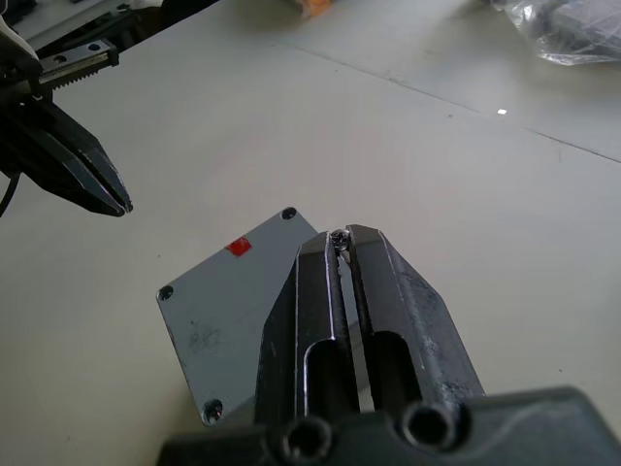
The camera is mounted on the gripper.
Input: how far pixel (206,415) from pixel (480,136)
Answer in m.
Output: 0.241 metres
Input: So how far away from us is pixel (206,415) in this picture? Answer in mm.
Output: 127 millimetres
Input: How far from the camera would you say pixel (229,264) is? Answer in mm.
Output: 167 millimetres
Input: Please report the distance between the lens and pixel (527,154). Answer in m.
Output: 0.243 metres
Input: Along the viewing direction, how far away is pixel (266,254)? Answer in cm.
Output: 16.4 centimetres
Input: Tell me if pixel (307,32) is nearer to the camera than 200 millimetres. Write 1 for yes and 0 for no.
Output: 0
